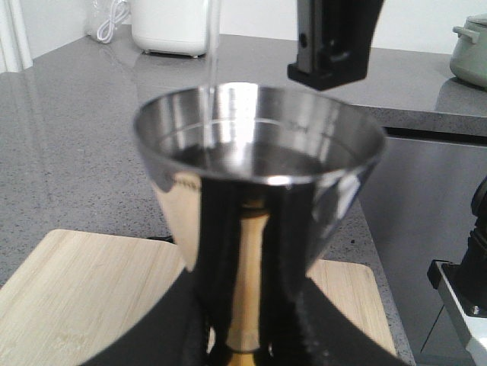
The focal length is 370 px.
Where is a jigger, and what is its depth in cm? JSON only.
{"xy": [256, 181], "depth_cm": 5.4}
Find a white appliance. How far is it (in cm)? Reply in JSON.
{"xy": [166, 26], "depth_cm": 89.1}
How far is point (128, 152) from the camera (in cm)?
50.1
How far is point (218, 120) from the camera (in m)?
0.102
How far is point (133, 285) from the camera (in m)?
0.284
